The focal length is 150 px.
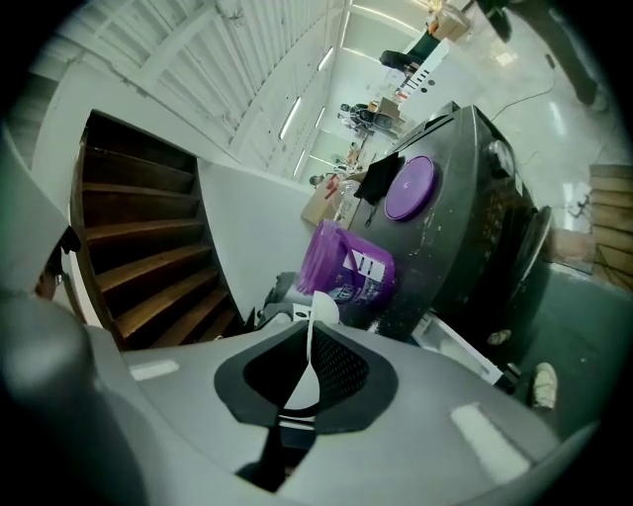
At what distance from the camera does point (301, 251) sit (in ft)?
5.276

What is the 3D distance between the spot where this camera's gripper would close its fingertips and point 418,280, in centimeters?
19.7

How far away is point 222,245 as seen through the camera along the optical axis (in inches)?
58.74

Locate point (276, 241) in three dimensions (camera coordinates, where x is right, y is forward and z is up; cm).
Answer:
(-40.1, 156.2, 6.8)

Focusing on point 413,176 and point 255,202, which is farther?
point 255,202

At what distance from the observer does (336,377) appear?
6.9 cm

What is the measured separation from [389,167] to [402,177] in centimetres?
10.6

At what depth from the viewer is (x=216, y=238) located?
57.95 inches

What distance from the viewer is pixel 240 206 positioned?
146.7 centimetres

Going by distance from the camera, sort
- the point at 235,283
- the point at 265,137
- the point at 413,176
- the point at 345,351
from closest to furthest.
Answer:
the point at 345,351, the point at 413,176, the point at 235,283, the point at 265,137

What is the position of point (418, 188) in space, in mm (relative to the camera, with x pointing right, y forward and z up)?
(213, 256, 122)

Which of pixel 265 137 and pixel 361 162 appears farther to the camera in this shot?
pixel 361 162

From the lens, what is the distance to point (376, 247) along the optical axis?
11.41 inches

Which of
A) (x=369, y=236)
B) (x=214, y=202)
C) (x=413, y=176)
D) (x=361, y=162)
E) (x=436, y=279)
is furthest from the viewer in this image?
(x=361, y=162)

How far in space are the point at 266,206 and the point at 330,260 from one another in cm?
144.8

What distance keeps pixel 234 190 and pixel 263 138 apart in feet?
6.821

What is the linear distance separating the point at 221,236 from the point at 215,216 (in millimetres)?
227

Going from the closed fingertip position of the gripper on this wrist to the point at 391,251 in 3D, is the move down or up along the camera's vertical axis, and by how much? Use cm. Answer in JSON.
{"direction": "up", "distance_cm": 4.5}

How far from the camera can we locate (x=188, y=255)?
1087 millimetres

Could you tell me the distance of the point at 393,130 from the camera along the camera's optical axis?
113.14 inches

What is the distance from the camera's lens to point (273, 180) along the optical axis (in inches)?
58.59

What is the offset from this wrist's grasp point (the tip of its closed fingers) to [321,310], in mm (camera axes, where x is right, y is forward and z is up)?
(14, 21, -3)

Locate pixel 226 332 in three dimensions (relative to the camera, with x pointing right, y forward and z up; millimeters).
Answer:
(-931, 1324, -896)

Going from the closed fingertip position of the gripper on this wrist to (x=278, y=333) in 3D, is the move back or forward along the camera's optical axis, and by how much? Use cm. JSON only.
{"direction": "back", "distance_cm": 2.1}

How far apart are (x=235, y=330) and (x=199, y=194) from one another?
1628 millimetres

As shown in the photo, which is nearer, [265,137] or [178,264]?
[178,264]

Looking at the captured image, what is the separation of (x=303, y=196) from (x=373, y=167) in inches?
42.16
